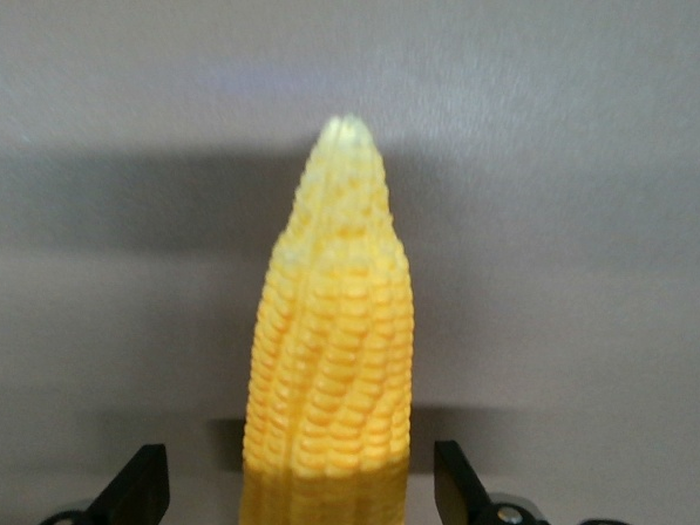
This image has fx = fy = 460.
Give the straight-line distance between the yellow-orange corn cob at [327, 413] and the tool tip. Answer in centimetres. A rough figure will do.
6
